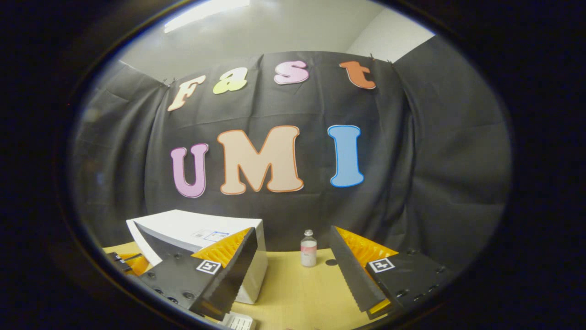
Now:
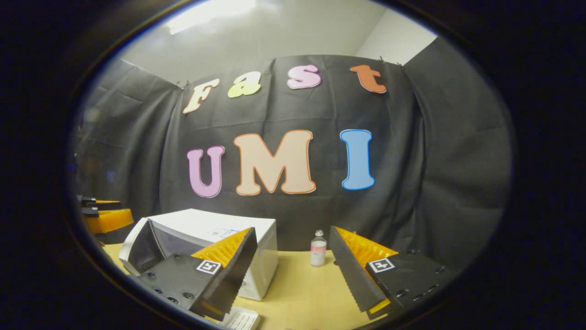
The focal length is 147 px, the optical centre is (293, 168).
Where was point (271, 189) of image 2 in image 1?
[256, 188]
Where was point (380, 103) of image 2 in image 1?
[369, 99]
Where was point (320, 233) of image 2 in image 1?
[310, 232]
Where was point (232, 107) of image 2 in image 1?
[217, 103]
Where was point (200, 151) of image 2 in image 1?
[184, 149]
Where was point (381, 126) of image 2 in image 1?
[370, 122]
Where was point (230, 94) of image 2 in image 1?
[215, 90]
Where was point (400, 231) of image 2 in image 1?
[392, 229]
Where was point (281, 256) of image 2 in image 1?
[270, 257]
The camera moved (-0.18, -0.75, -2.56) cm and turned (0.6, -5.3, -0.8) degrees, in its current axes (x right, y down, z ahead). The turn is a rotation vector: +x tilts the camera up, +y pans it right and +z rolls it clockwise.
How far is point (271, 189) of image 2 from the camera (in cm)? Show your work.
In image 1: (256, 188)
Lens distortion: small
Without the rotation = (256, 188) rotated by (-0.6, 5.3, 0.8) degrees = (270, 189)
Parallax in x = 270 − 271 = -1 px, too small to triangulate
Depth by eye ≈ 62.9 cm
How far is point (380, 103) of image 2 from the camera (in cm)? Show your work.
In image 1: (369, 99)
Lens distortion: too large to triangulate
Depth by eye ≈ 61.1 cm
